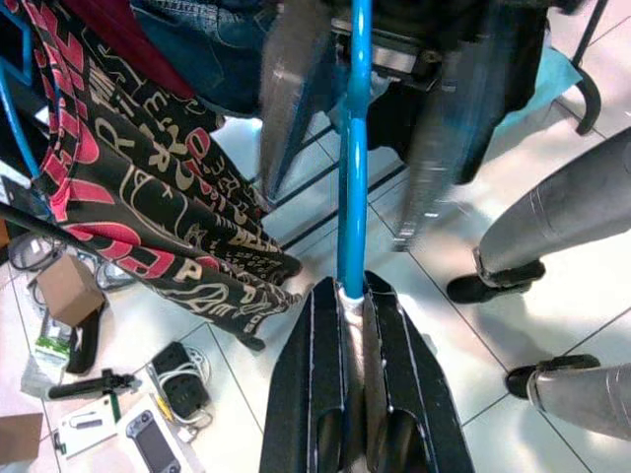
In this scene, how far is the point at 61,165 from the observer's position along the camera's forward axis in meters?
0.337

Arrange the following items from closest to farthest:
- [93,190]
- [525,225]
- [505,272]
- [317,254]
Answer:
[93,190]
[525,225]
[505,272]
[317,254]

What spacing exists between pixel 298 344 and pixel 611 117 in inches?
45.76

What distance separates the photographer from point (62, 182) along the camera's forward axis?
33.9 cm

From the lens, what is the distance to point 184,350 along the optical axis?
1.014 m

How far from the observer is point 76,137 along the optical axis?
0.349 metres

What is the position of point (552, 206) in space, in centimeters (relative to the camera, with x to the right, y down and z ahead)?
(28.3, -3.4, 48.1)

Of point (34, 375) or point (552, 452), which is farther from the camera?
point (34, 375)

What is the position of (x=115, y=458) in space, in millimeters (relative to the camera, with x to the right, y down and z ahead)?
(-502, 557, 990)

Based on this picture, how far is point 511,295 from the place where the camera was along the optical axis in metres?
0.882

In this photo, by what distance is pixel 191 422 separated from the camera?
95.2cm

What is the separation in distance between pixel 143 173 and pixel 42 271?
1.056 meters

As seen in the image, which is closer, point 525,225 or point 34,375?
point 525,225

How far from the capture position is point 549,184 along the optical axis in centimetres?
49.1

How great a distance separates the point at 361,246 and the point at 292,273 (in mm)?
815

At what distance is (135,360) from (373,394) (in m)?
1.135

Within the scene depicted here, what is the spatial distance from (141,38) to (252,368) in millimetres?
752

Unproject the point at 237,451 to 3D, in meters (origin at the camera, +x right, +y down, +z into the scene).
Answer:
(-0.188, 0.504, 0.927)

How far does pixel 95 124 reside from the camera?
386 millimetres

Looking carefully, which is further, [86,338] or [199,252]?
[86,338]

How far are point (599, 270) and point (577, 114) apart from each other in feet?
1.275

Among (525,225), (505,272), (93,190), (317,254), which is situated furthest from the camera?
(317,254)

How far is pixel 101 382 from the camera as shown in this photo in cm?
102.0
